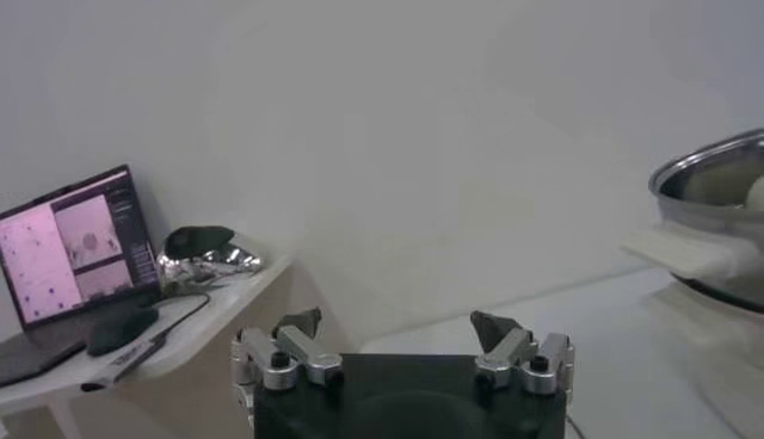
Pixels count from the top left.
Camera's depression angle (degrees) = 11°
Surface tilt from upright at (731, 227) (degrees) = 3°
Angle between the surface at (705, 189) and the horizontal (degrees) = 75°
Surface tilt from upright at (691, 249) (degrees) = 80°
